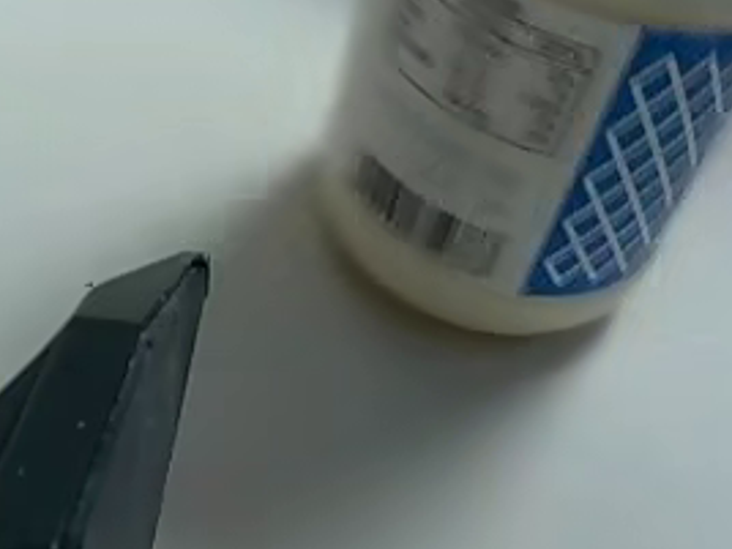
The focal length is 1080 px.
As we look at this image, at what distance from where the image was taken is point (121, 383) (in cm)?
8.2

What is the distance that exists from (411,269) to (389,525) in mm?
39

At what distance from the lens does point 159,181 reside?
0.170m

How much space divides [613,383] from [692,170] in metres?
0.035

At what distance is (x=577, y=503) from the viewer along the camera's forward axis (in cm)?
14.6

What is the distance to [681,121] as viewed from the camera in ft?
0.445

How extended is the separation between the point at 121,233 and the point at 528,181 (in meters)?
0.061

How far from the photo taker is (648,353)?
167mm

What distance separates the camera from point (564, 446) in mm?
152

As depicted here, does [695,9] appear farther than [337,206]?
No

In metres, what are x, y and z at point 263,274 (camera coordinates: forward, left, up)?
(0.165, 0.015, 0.000)

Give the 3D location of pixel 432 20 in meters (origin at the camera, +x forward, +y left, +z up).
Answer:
(0.134, -0.008, 0.032)

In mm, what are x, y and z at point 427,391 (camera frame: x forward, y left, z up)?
(156, -9, -17)

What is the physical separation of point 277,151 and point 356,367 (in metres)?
0.044

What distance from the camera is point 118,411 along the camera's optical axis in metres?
0.080

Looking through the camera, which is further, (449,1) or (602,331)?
(602,331)

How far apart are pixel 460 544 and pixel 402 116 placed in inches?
2.24

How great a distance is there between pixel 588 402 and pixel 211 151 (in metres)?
0.073

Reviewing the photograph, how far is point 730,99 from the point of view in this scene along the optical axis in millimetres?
139

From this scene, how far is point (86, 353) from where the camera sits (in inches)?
3.36
